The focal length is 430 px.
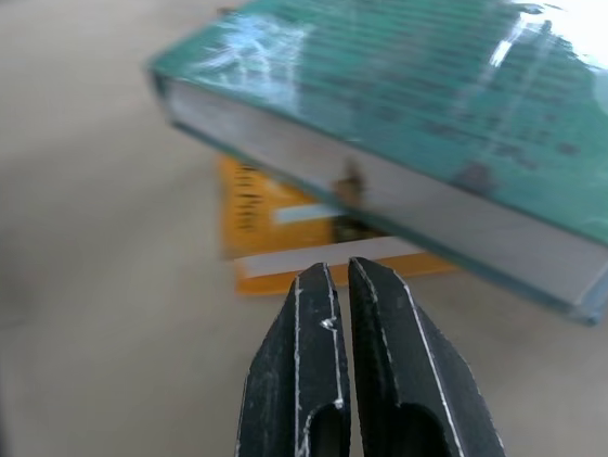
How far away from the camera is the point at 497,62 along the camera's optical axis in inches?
4.98

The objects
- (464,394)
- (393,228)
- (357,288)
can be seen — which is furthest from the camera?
(393,228)

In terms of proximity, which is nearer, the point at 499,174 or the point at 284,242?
the point at 499,174

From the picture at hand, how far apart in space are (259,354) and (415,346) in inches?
0.98

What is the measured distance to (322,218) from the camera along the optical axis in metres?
0.130

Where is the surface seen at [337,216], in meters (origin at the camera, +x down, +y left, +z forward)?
(-0.004, -0.010, 0.129)

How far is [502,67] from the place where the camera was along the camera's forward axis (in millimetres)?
125

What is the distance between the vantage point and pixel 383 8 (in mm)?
158

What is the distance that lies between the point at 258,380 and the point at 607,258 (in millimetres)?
73

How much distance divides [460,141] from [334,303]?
0.057 meters

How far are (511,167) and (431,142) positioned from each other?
0.019m

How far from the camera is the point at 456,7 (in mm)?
153

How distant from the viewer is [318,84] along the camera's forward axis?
12.9cm

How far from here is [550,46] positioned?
0.130m

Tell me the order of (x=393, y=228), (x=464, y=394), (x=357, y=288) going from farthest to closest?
(x=393, y=228) > (x=357, y=288) > (x=464, y=394)

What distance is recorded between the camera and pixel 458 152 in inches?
3.98

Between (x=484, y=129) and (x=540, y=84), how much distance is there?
28 mm

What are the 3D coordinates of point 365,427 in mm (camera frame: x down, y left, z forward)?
(33, -10, 70)

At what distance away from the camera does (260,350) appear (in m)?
0.070

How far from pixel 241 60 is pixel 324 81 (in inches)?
1.29

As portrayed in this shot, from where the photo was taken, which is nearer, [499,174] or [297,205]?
[499,174]

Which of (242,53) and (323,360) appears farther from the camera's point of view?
(242,53)

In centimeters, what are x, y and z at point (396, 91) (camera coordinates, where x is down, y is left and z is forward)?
(-3.9, -2.6, 12.1)
